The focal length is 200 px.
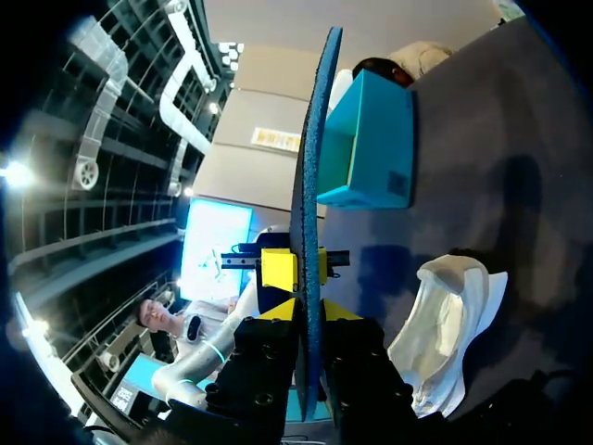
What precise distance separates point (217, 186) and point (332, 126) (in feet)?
5.076

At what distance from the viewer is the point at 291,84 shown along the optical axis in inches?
72.24

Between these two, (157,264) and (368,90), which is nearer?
(368,90)

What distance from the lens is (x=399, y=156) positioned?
1.128 feet

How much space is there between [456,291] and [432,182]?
0.237 metres

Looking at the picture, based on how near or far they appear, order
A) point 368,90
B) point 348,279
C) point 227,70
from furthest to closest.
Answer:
point 227,70 → point 348,279 → point 368,90

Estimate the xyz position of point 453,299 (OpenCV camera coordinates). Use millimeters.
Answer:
(177, 89, 181)

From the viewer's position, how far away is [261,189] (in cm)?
192.6

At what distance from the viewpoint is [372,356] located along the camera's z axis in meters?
0.062

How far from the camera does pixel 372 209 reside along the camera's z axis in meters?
0.505

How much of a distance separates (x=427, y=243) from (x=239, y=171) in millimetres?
1974

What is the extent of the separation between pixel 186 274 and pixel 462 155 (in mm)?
2111

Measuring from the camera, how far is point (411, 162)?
352 mm

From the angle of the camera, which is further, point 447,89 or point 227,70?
point 227,70

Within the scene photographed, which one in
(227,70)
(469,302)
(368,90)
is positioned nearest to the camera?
(469,302)

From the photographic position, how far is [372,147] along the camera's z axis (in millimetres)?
329

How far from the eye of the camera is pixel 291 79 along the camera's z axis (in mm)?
1747

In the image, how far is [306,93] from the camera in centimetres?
195.3

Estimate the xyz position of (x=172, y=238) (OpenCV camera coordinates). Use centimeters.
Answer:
(-414.7, 32.5, 485.4)

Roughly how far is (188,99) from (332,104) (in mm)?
5234

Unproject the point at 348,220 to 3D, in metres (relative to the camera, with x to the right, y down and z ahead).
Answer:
(0.132, -0.026, 0.651)

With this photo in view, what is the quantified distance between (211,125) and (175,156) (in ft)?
5.193

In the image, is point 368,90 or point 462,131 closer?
point 462,131
